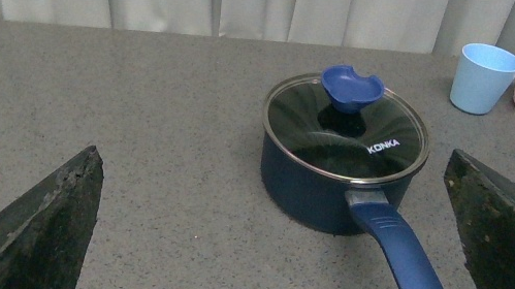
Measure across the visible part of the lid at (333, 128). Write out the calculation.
True size ≈ 16.3 cm
Endpoints: (263, 113), (427, 148)
Apparent size = √((427 - 263)² + (148 - 113)²) = 168 px
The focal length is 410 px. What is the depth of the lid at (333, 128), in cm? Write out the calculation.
Depth = focal length · true size / apparent size = 410 · 16.3 / 168 = 39.8 cm
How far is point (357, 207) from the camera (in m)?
0.348
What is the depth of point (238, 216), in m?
0.421
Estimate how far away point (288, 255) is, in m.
0.388
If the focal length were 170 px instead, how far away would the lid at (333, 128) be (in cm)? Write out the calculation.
Depth = focal length · true size / apparent size = 170 · 16.3 / 168 = 16.5 cm
